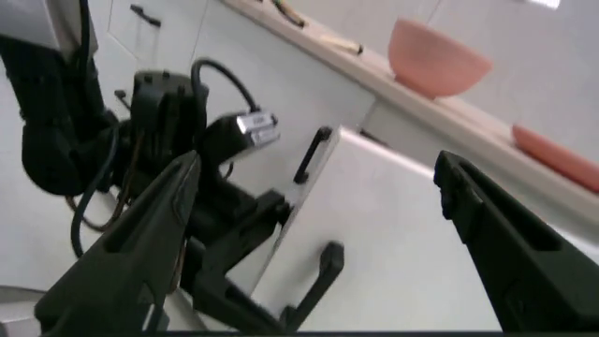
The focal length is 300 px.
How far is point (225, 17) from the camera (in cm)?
56.1
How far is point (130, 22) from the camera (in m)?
0.83
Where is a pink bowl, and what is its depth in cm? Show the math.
Position in the image: (437, 66)
Edge pixels: (389, 42), (472, 84)
Size in pixels = sqrt((472 - 389)^2 + (84 - 42)^2) = 93 px
True size ≈ 12.5 cm
Depth = focal length * true size / size in pixels = 300 * 12.5 / 93 = 40.3 cm
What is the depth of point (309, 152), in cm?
45.7
